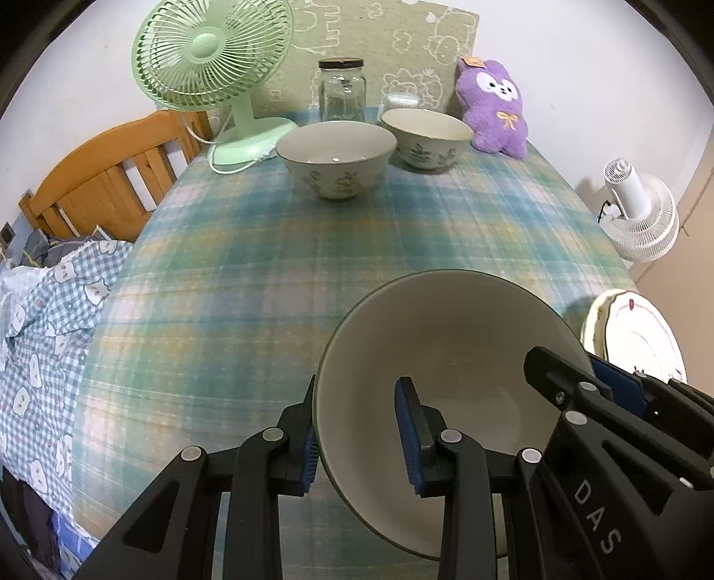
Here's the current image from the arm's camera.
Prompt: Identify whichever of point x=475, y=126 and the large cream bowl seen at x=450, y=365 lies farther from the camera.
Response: I'd go with point x=475, y=126.

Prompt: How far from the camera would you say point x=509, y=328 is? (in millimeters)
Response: It's roughly 125 millimeters from the lens.

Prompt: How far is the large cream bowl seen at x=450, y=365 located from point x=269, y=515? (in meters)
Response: Just about 0.114 meters.

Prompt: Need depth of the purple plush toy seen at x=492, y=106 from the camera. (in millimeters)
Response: Depth: 333 millimeters.

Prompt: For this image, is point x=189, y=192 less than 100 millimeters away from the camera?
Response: no

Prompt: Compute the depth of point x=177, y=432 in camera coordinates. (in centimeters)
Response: Its depth is about 15.9 centimeters.

